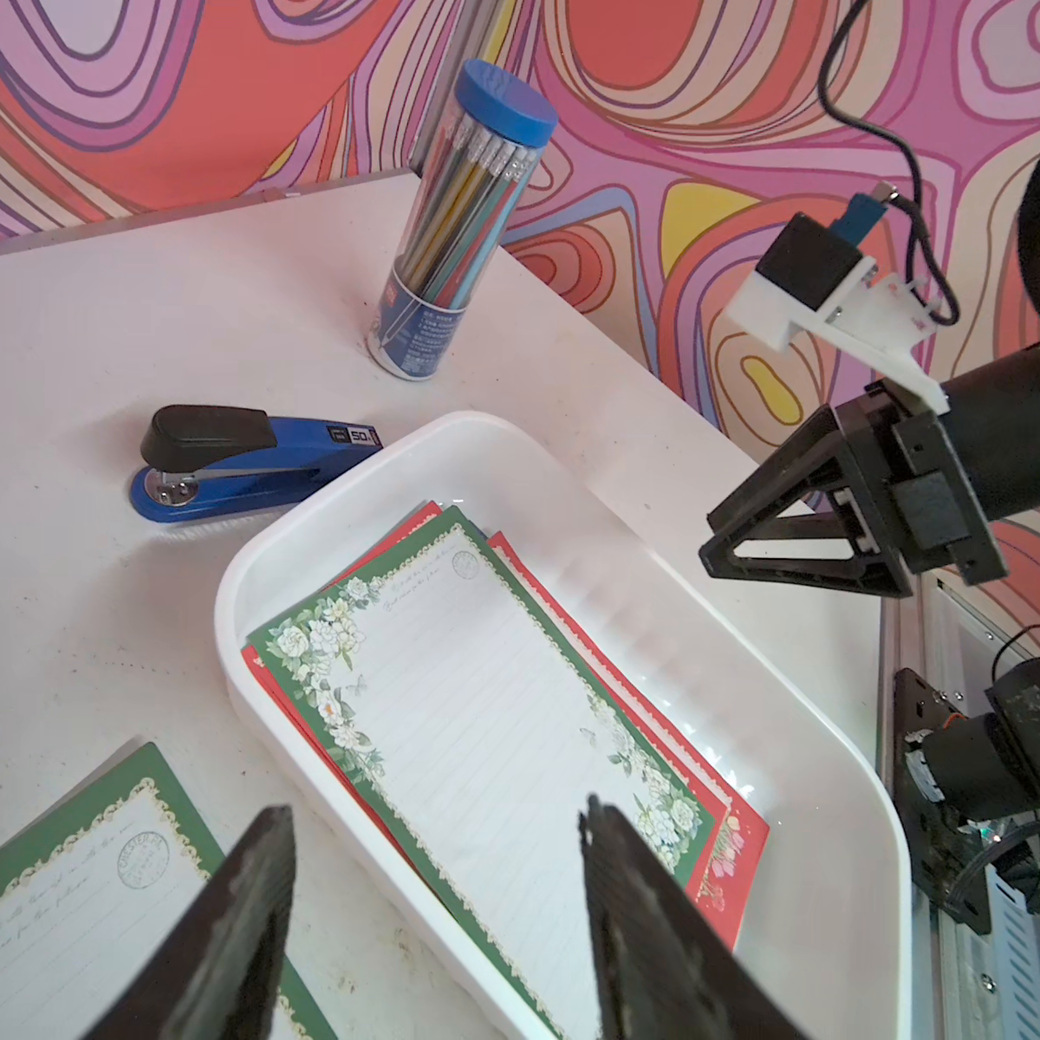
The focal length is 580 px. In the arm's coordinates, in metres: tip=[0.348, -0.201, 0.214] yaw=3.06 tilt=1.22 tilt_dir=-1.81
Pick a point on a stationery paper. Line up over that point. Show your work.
Stationery paper: pixel (19, 955)
Where the gripper would land: (242, 968)
Error right in the picture: about -0.080 m
Error up in the picture: about 0.001 m
Picture right, in the arm's axes = (cos(yaw), sin(yaw)) = (cos(3.06), sin(3.06)) = (-0.997, 0.082)
Picture up, in the arm's axes = (-sin(yaw), cos(yaw)) = (-0.082, -0.997)
Move = error right * picture right + error up * picture up = -0.080 * (-0.997, 0.082) + 0.001 * (-0.082, -0.997) = (0.080, -0.008) m
New position = tip + move = (0.348, -0.201) + (0.080, -0.008) = (0.428, -0.209) m
Distance to move = sqrt(0.080^2 + (-0.008)^2) = 0.080 m
Already lined up (within 0.02 m)? 0.080 >= 0.02, so no
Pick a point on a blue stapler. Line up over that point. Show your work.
Blue stapler: pixel (233, 460)
Where the gripper would land: (242, 968)
Error right in the picture: about -0.055 m
Error up in the picture: about 0.211 m
Picture right, in the arm's axes = (cos(yaw), sin(yaw)) = (cos(3.06), sin(3.06)) = (-0.997, 0.082)
Picture up, in the arm's axes = (-sin(yaw), cos(yaw)) = (-0.082, -0.997)
Move = error right * picture right + error up * picture up = -0.055 * (-0.997, 0.082) + 0.211 * (-0.082, -0.997) = (0.038, -0.215) m
New position = tip + move = (0.348, -0.201) + (0.038, -0.215) = (0.386, -0.416) m
Distance to move = sqrt(0.038^2 + (-0.215)^2) = 0.218 m
Already lined up (within 0.02 m)? 0.218 >= 0.02, so no
